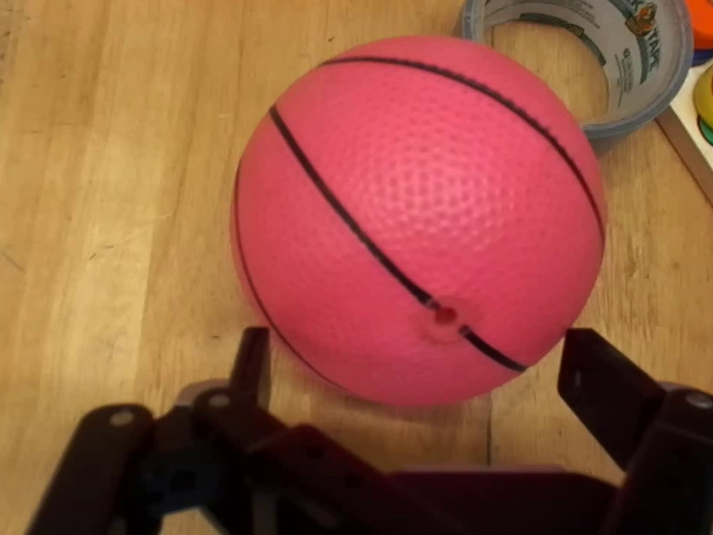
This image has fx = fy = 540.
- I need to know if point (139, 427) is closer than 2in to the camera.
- No.
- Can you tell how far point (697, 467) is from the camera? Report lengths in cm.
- 9.3cm.
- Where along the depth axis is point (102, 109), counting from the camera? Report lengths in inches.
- 9.9in.
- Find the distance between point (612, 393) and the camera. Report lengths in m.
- 0.139m.
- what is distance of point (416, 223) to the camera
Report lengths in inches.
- 5.3in.
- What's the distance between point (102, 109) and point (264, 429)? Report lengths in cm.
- 21.0cm.
